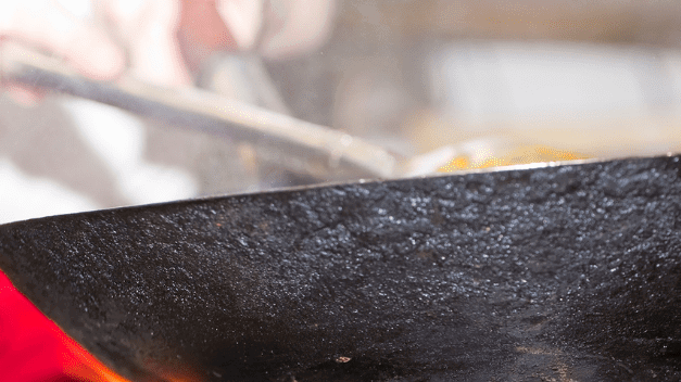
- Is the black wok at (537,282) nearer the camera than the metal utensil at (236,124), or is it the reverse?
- the black wok
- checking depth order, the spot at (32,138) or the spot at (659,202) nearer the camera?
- the spot at (659,202)
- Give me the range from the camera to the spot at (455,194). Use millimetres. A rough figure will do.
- 462 mm
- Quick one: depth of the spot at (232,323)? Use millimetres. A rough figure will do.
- 513 mm
